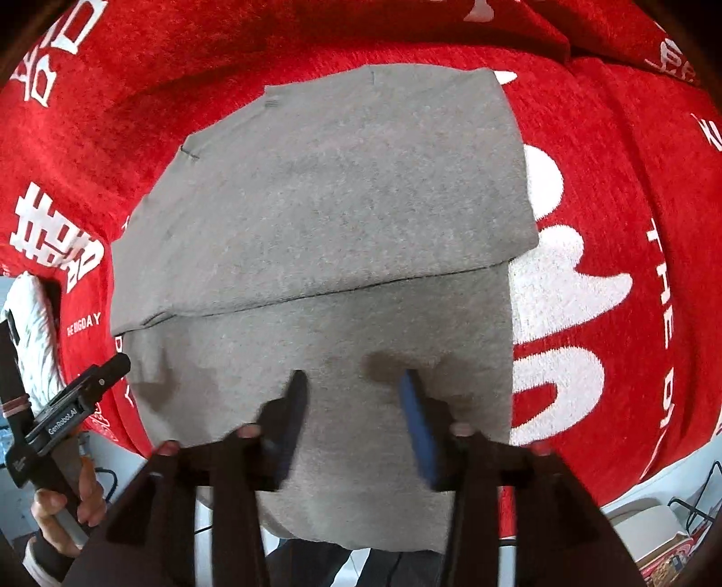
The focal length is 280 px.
Query: Let me know the depth of the surface at (x=127, y=242).
Result: 26.7 centimeters
Query: Along the viewing direction, how far away is the surface at (x=371, y=273)?
Result: 15.8 centimeters
Query: Can you tell how far the surface at (x=145, y=293) is from the camera?
Result: 23.8 centimeters
Query: At what distance from the camera does the surface at (x=234, y=291) appear?
Result: 19.3 centimeters
Query: distance from camera to the surface at (x=213, y=336)?
Result: 19.9 centimeters
